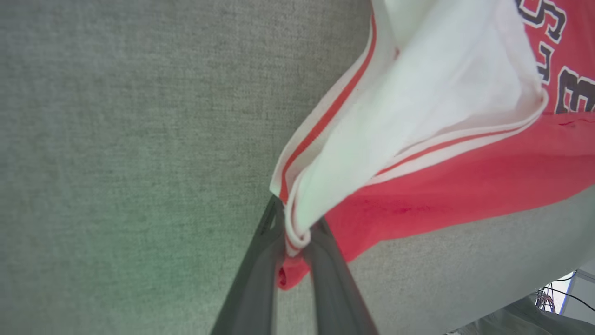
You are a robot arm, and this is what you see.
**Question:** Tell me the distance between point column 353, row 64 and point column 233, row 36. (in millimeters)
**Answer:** 50 mm

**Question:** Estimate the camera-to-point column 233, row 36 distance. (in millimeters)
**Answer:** 82 mm

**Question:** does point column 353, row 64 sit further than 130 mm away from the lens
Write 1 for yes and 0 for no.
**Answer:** 0

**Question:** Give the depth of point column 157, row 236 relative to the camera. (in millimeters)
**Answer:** 93 mm

